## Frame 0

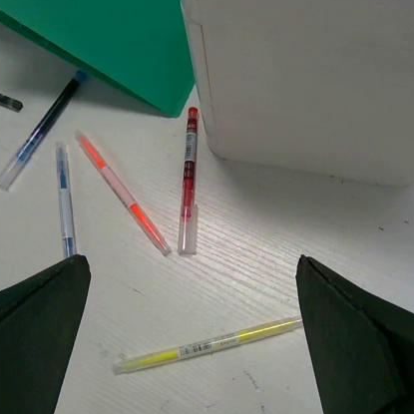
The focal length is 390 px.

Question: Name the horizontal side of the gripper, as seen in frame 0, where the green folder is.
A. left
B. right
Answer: A.

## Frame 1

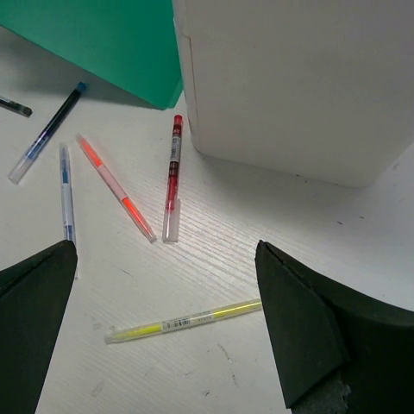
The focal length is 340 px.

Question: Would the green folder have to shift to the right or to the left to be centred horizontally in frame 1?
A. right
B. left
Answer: A.

